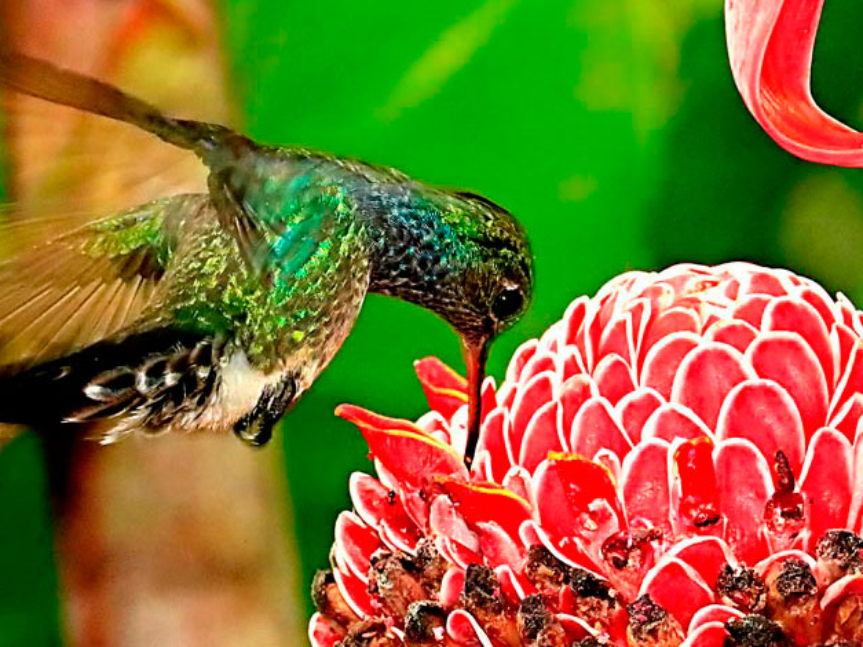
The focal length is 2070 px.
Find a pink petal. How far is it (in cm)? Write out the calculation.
Location: (405, 449)
Edge pixels: (335, 409), (465, 478)
Apparent size = sqrt((465 - 335)^2 + (478 - 409)^2) = 147 px
Actual size: about 2.7 cm
Distance from the camera = focal length * actual size / apparent size = 2070 * 2.7 / 147 = 38.0 cm
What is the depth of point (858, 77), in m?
0.528
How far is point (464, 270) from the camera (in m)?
0.413
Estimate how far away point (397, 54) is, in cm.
55.1
